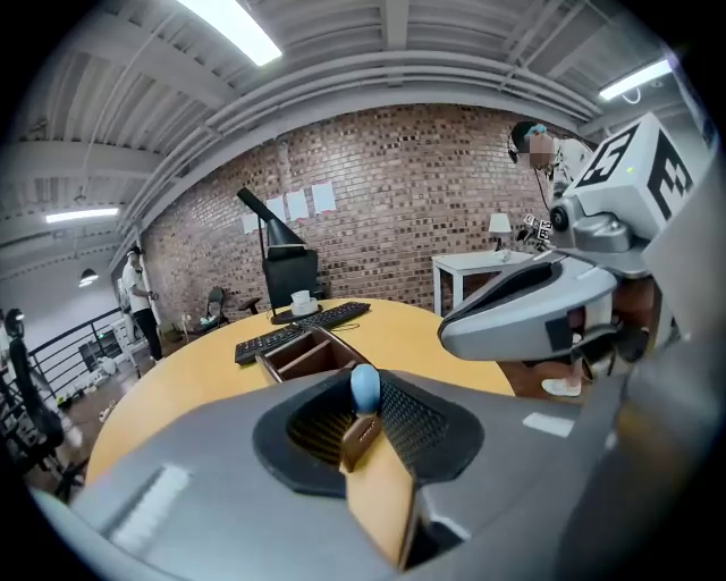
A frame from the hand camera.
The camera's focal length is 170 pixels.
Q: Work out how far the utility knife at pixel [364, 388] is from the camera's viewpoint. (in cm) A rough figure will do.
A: about 10 cm
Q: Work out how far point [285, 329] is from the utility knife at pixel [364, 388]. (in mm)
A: about 483 mm
